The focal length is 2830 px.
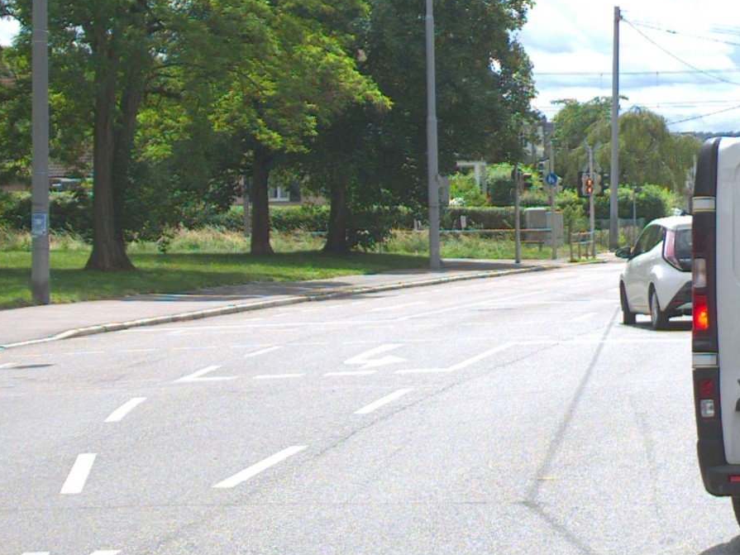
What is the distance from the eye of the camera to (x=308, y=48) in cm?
6354

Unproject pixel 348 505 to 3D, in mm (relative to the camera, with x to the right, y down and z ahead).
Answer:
(-112, 1202, 15068)

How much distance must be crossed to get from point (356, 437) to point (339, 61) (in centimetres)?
4585

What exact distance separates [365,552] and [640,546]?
4.23ft

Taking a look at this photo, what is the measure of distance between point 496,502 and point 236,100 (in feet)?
174

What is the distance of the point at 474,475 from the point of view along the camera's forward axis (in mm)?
16670

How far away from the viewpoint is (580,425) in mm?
20400

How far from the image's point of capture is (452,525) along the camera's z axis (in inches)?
556

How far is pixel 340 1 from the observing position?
69.6m

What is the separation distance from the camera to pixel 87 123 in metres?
64.1

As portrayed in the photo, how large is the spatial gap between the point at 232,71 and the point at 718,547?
57.2 metres

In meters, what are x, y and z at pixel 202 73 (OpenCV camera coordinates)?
(-4.00, -4.88, 68.42)

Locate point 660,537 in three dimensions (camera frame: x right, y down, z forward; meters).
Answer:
(1.37, 1.22, 13.38)

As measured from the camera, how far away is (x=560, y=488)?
52.3 ft

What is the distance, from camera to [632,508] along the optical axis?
14699 mm

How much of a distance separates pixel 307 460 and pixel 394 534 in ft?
13.4

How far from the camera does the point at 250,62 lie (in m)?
69.4

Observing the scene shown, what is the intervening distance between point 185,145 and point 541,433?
53285mm
